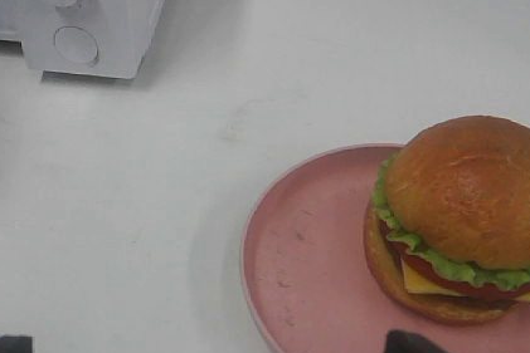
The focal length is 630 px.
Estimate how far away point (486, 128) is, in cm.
35.5
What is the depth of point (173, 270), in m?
0.422
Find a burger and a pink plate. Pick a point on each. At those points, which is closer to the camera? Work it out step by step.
Burger: pixel (473, 209), depth ≈ 33.9 cm
Pink plate: pixel (322, 312), depth ≈ 39.8 cm
Comparison: 33.9 < 39.8
Closer to the camera: burger
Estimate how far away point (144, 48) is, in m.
0.525
